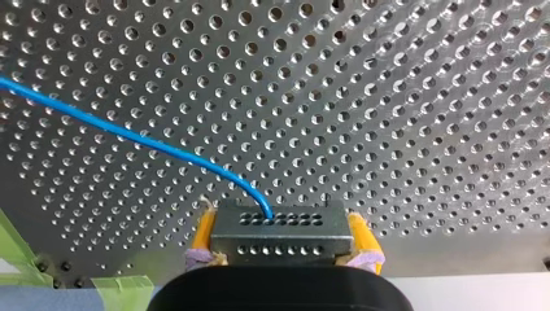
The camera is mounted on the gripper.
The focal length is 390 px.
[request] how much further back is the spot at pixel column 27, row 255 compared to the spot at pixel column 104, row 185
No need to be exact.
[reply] 7 cm
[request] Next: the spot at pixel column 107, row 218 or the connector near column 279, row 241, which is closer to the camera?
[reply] The connector near column 279, row 241
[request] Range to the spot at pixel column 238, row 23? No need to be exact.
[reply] 26 cm
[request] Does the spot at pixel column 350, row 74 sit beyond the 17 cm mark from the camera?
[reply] Yep
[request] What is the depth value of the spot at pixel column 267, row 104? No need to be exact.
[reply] 29 cm
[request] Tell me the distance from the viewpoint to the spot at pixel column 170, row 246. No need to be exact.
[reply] 40 cm
